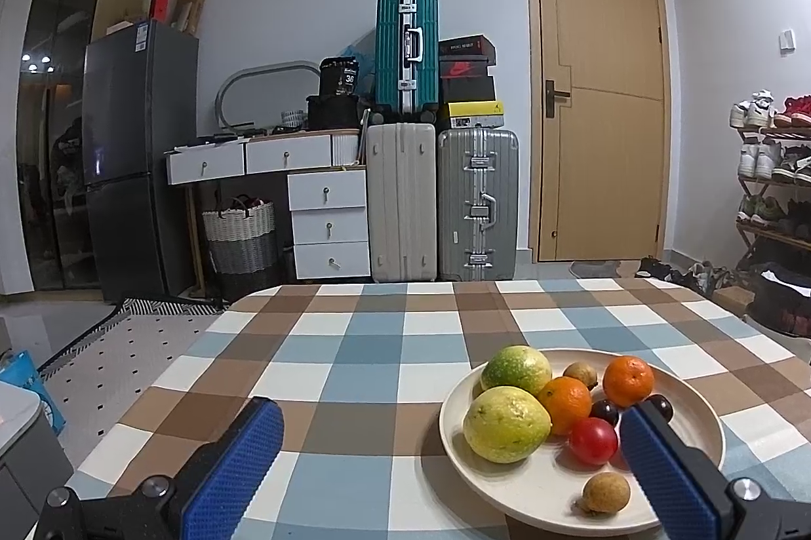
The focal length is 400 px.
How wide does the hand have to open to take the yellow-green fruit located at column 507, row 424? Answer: 4.8 cm
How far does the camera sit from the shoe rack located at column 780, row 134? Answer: 112.9 cm
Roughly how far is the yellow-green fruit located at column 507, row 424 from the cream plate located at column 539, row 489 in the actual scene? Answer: 4.8 cm
